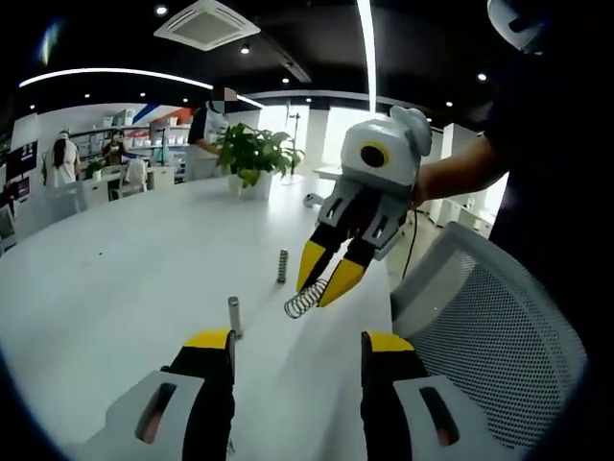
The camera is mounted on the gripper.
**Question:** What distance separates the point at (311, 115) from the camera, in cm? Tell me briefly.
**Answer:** That's 467.9 centimeters.

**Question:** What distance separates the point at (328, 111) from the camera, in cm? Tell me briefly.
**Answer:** That's 451.3 centimeters.

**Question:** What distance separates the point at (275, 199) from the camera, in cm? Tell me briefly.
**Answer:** That's 89.3 centimeters.

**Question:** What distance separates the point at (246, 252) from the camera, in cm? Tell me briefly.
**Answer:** That's 41.3 centimeters.

